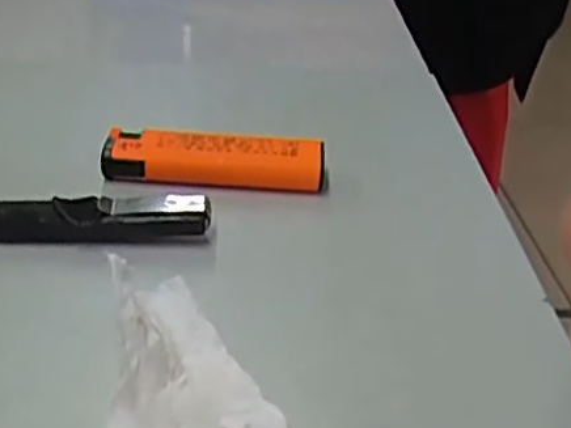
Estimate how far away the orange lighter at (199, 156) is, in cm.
29.0
